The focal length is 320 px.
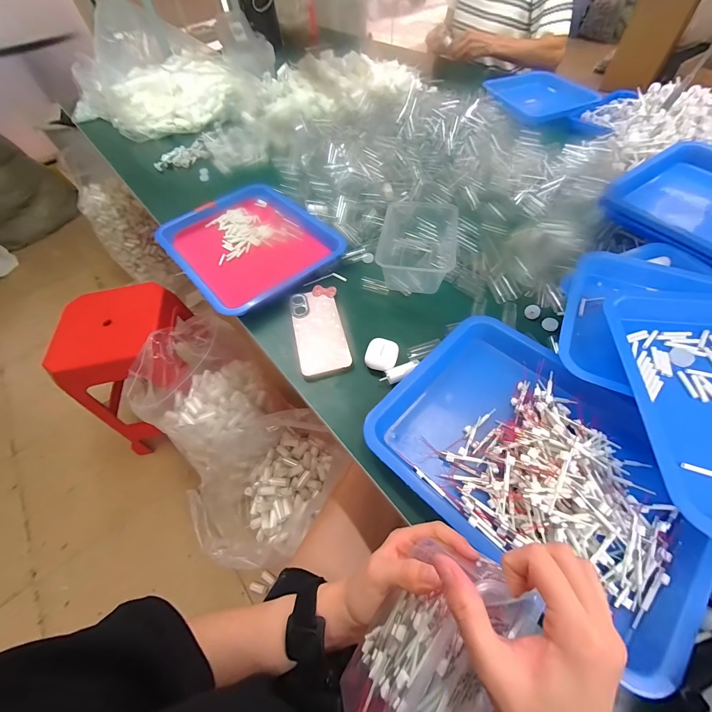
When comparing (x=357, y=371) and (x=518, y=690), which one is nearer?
(x=518, y=690)

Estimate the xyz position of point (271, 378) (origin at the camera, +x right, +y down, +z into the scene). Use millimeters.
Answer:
(-266, 72, 991)

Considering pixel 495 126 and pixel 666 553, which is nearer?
pixel 666 553

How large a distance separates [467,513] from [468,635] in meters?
0.17

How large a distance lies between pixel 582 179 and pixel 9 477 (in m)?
1.87

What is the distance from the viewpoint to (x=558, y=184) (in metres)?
0.66

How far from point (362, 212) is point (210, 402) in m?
0.60

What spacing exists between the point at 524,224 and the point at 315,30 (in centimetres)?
165.4

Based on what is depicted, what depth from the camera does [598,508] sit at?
303 millimetres

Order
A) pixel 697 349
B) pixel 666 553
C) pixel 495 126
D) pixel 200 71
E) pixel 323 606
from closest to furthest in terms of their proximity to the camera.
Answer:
pixel 323 606 → pixel 666 553 → pixel 697 349 → pixel 495 126 → pixel 200 71

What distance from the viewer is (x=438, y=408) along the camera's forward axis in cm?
41.7

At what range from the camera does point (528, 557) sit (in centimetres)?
19.8

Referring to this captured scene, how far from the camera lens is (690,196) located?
56.9 centimetres

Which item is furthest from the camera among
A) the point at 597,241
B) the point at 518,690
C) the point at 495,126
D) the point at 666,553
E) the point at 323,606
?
the point at 495,126

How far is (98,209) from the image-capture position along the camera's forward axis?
1.41 m

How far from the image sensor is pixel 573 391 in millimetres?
414

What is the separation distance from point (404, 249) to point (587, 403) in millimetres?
375

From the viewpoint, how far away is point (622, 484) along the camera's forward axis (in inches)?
13.54

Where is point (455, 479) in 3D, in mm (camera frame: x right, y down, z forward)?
(114, 141, 361)

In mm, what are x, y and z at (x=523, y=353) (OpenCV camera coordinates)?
(236, -3, 444)

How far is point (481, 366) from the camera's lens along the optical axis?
448 millimetres

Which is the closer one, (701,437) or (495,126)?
(701,437)

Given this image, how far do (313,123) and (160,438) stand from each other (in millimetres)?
1132
